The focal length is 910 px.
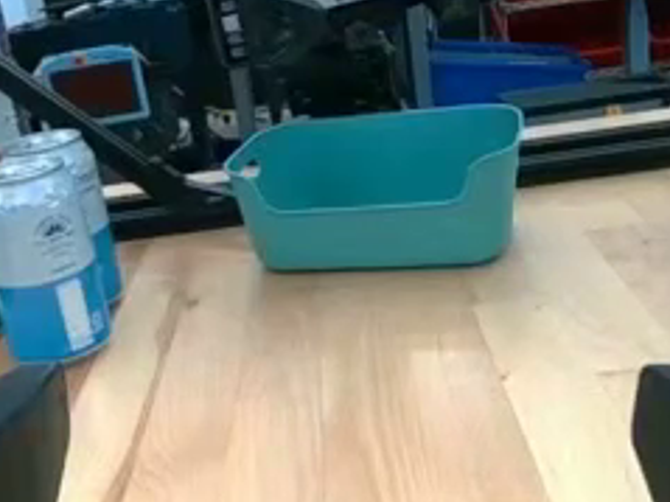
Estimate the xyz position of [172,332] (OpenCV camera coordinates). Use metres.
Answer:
(-0.105, 0.052, 0.580)

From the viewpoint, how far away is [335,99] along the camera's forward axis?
0.730 metres

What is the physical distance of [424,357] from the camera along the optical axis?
0.507 meters

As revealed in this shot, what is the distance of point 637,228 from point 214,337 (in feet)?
0.995

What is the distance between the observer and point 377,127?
0.708 meters

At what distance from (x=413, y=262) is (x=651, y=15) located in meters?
2.404

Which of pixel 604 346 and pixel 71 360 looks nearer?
pixel 604 346

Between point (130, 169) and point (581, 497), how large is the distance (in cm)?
48.3

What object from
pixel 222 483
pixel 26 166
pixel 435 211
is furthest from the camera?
pixel 435 211

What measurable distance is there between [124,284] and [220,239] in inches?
3.92

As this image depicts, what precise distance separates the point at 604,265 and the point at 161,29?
228.1 centimetres

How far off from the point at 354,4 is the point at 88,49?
213.8 cm

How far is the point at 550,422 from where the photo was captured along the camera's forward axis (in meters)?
0.434

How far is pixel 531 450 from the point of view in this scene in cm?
41.6

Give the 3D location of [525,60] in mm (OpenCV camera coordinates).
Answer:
(472, -477, 2301)

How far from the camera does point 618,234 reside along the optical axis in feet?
2.092

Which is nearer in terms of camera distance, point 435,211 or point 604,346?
point 604,346

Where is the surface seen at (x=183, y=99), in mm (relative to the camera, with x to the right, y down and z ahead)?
(-503, -501, 2972)

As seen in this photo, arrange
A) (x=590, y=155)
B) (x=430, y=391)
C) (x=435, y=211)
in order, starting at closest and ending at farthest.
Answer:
(x=430, y=391) → (x=435, y=211) → (x=590, y=155)

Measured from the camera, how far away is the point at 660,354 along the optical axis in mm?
480

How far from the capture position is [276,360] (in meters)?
0.525

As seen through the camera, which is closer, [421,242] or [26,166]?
[26,166]

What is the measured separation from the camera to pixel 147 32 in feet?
8.693
